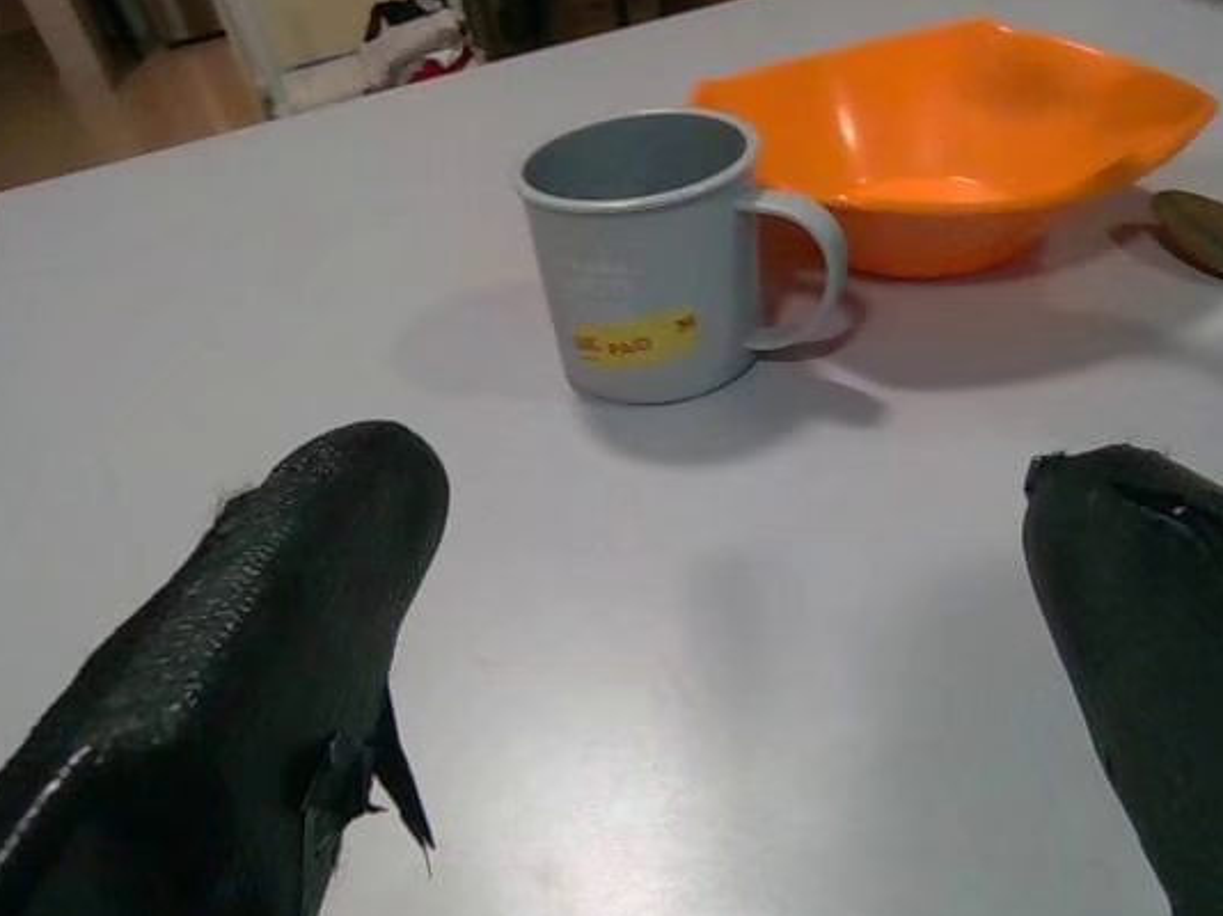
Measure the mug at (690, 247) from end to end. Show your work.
True size ≈ 9.2 cm
Edges: (544, 286), (826, 212)
Size in pixels = √((826 − 544)² + (286 − 212)²) = 292 px
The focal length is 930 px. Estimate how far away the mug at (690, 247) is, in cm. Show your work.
Distance = focal length × true size ÷ size in pixels = 930 × 9.2 ÷ 292 = 29.3 cm
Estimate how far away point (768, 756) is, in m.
0.217
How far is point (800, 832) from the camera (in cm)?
20.2
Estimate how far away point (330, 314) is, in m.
0.402
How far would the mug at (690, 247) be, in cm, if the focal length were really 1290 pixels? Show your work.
Distance = focal length × true size ÷ size in pixels = 1290 × 9.2 ÷ 292 = 40.6 cm
